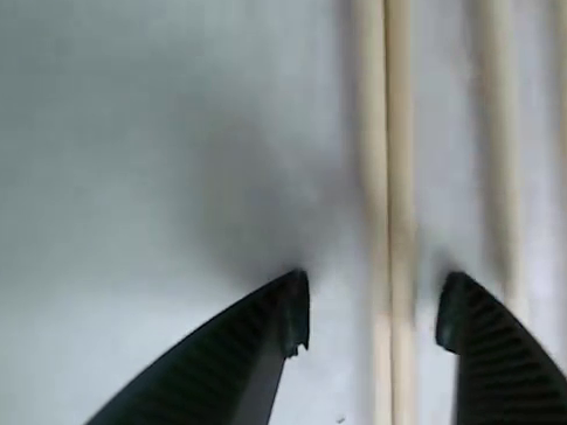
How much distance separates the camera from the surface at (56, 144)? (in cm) 12.4 cm
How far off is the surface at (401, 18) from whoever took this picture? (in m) 0.120 m
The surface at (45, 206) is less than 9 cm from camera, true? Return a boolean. False
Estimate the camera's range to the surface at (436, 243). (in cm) 13.6 cm
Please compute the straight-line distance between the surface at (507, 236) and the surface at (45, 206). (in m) 0.115 m
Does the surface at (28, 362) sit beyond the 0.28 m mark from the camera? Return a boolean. False
